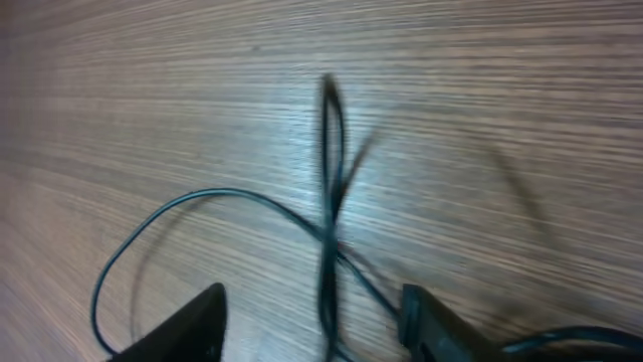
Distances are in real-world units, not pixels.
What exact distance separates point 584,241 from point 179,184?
199 mm

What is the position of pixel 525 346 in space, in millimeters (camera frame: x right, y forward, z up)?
(68, 105, -54)

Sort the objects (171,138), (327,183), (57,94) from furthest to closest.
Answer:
(57,94)
(171,138)
(327,183)

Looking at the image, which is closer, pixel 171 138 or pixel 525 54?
pixel 525 54

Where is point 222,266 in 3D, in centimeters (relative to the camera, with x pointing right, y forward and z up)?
(-5.2, 17.8, -4.7)

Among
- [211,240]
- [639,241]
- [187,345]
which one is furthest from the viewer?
[211,240]

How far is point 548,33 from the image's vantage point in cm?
11.1

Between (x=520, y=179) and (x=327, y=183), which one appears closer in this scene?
(x=520, y=179)

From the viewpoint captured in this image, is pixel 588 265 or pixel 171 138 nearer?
pixel 588 265

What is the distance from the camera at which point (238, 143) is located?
0.181m

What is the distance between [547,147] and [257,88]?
13.5 centimetres

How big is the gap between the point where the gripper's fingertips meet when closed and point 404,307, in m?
0.026

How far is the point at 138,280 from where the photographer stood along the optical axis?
0.215 metres

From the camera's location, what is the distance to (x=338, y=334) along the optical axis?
0.459 ft

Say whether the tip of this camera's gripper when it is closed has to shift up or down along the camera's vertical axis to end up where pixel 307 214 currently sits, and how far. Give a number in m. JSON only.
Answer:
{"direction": "up", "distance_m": 0.019}

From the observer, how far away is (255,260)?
16.7 cm

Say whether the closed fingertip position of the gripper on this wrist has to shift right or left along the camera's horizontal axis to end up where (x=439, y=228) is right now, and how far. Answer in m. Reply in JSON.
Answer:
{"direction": "right", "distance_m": 0.046}

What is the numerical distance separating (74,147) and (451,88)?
0.304 meters

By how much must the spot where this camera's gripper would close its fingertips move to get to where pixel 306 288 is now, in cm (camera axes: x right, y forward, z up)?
(-0.5, 5.5, -1.5)

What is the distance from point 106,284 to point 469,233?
245 millimetres

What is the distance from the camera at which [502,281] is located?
0.111 m

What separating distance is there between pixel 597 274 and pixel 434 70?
0.088 metres

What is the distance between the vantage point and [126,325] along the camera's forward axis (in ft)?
0.714

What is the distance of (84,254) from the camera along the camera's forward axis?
254 mm

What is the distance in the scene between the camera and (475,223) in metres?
0.117

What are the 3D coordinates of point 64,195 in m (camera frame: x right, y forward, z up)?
(-0.221, 0.281, -0.013)

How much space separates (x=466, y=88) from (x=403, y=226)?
0.191 feet
